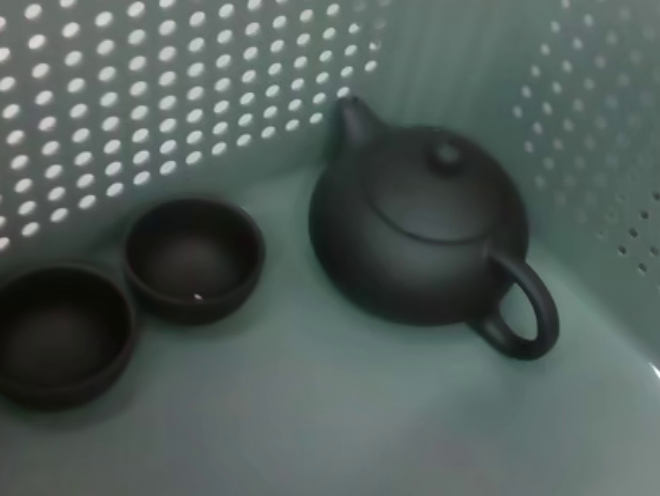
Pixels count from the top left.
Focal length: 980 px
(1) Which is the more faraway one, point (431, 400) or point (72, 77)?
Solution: Point (431, 400).
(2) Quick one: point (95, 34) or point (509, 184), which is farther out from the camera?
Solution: Point (509, 184).
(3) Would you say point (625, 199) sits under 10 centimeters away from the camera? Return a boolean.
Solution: False
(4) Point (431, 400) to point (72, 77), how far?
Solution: Roughly 16.1 centimeters.
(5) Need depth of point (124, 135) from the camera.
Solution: Roughly 32.7 centimeters.
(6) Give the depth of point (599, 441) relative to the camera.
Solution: Roughly 34.7 centimeters.
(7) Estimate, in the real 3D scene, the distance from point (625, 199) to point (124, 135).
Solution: Roughly 17.5 centimeters.
